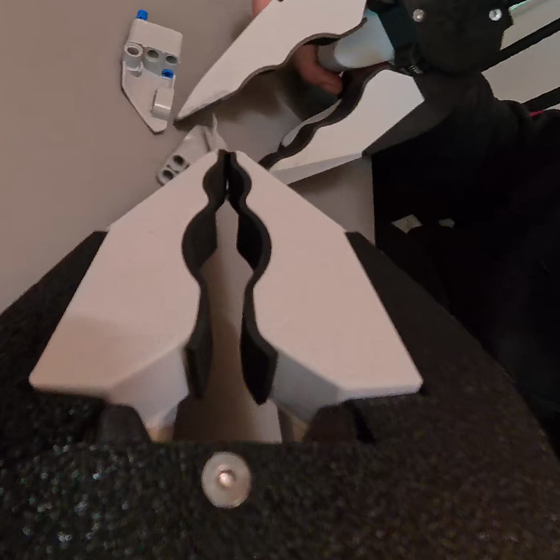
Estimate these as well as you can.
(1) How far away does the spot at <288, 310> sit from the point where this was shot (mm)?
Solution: It's roughly 81 millimetres from the lens.
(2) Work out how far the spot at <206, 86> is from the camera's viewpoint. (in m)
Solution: About 0.157 metres.
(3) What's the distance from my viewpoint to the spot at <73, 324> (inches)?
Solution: 2.9 inches.
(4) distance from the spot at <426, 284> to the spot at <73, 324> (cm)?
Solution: Estimated: 27.5 centimetres.
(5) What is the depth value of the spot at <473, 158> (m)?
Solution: Close to 0.342 metres.
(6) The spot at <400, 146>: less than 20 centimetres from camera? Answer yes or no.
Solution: No.
